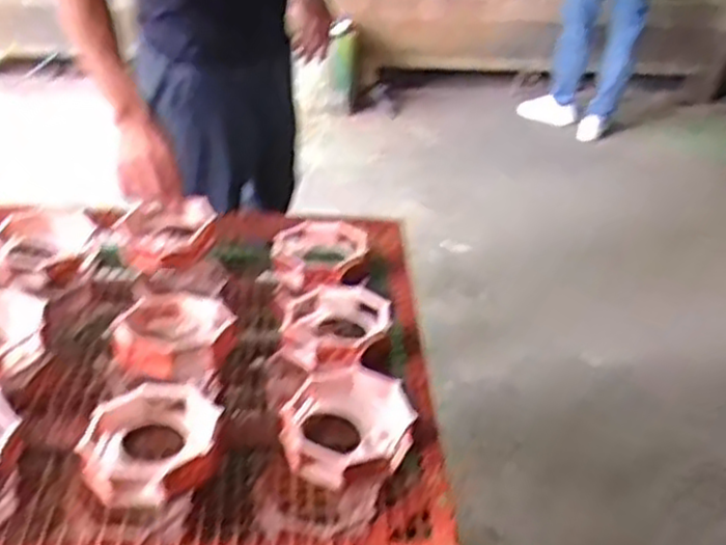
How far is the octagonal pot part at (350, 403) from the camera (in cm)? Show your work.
Endpoints: (279, 416), (417, 416)
Physical size ≈ 13.5 cm
Apparent size = 417 − 279 = 138 px
Focal length ≈ 780 px
Depth = focal length × physical size ÷ apparent size = 780 × 13.5 ÷ 138 = 76.3 cm
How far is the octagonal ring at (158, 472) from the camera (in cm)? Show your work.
Endpoints: (74, 451), (219, 451)
Physical size ≈ 13.5 cm
Apparent size = 219 − 74 = 145 px
Depth = focal length × physical size ÷ apparent size = 780 × 13.5 ÷ 145 = 72.6 cm
